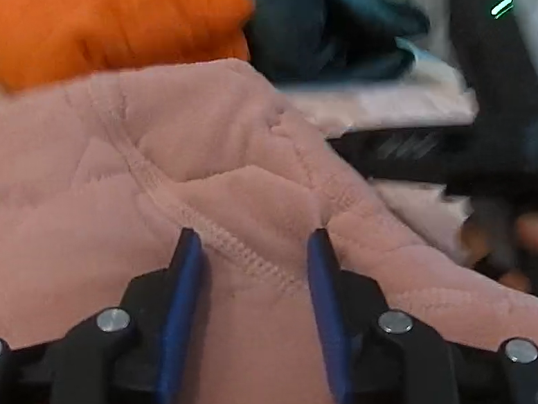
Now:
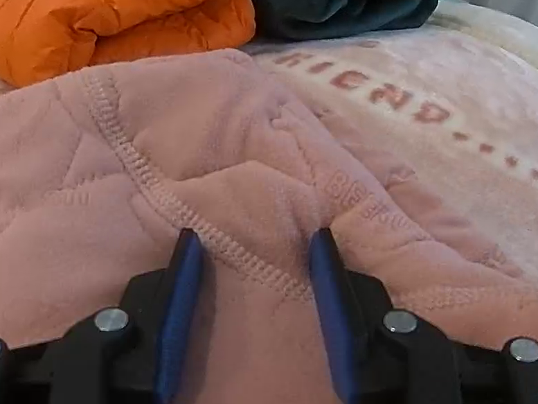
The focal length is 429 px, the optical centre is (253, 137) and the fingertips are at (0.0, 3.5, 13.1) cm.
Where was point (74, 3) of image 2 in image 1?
[91, 31]
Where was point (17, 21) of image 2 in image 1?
[28, 35]
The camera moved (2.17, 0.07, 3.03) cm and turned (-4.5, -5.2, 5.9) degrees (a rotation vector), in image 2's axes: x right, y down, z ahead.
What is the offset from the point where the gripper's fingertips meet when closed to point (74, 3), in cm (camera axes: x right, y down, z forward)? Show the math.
Match in image 1: (91, 31)
Lens distortion: too large to triangulate
Depth by eye ~ 26.3 cm
Right of the camera ~ -12.2 cm
Down from the camera ~ -9.1 cm
Offset = (right, down, depth) - fingertips = (-12.2, -9.1, 26.3) - (0.0, 3.5, 13.1) = (-12.2, -12.6, 13.2) cm
Is that point where the fingertips would close? no
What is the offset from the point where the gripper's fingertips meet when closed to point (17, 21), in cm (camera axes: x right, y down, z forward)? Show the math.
Match in image 1: (28, 35)
Lens distortion: too large to triangulate
Depth by eye ~ 26.9 cm
Right of the camera ~ -17.1 cm
Down from the camera ~ -8.4 cm
Offset = (right, down, depth) - fingertips = (-17.1, -8.4, 26.9) - (0.0, 3.5, 13.1) = (-17.1, -11.9, 13.8) cm
Is that point where the fingertips would close? no
